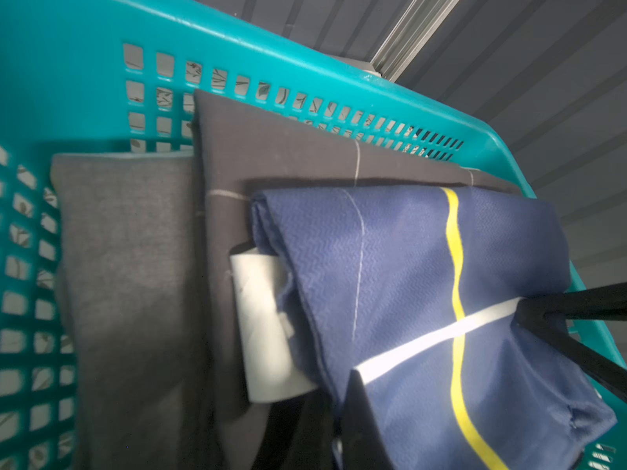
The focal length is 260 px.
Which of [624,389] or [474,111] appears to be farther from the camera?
[474,111]

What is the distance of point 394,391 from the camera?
0.345 ft

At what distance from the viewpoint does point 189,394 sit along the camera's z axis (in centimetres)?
8.2

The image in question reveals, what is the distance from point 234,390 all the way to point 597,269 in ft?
1.474

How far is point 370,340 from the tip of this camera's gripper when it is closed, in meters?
0.020

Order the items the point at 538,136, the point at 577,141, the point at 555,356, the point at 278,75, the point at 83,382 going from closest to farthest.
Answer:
1. the point at 83,382
2. the point at 278,75
3. the point at 555,356
4. the point at 577,141
5. the point at 538,136

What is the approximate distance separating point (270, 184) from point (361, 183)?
0.147ft

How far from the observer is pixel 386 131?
18.5 centimetres

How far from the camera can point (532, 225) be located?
0.521 ft

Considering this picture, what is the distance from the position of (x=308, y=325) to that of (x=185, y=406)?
0.042 metres

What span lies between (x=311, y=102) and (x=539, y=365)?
202mm

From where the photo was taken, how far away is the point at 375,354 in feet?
0.320

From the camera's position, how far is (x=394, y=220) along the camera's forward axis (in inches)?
4.27

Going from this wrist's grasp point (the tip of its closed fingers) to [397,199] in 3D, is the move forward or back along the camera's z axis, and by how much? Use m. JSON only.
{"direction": "forward", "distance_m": 0.018}

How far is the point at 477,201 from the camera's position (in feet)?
0.486

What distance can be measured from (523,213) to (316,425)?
0.172 meters

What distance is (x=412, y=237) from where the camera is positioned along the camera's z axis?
0.116m

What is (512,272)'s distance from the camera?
5.99 inches

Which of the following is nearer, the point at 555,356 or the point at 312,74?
the point at 312,74

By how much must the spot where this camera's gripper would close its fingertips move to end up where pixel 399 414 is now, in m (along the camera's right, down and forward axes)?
(0.029, 0.020, 0.012)

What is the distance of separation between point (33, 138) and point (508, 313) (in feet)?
0.804

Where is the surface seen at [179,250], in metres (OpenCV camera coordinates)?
(-0.044, 0.005, 0.090)

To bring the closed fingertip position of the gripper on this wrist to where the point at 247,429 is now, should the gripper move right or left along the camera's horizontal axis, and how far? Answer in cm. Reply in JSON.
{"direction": "left", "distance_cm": 2.6}

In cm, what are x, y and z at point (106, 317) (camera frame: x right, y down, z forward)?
(-5.7, 2.2, 7.8)

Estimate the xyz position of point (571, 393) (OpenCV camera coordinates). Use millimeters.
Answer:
(156, 90, 149)

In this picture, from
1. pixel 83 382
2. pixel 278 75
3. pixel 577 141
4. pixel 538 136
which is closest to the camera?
pixel 83 382

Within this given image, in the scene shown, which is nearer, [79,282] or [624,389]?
[79,282]
